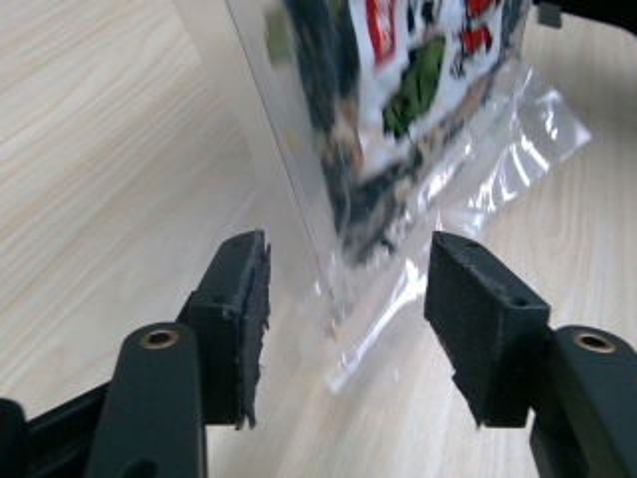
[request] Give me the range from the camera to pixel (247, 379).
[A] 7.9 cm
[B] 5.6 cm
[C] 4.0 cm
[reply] A
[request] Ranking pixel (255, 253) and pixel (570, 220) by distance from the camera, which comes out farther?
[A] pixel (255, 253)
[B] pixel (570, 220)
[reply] B
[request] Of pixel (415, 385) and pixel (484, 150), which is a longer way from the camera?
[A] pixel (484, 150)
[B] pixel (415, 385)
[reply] A
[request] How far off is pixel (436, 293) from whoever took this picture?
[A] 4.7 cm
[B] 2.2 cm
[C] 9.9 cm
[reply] C
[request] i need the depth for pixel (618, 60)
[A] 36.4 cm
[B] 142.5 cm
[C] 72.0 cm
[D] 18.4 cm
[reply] A
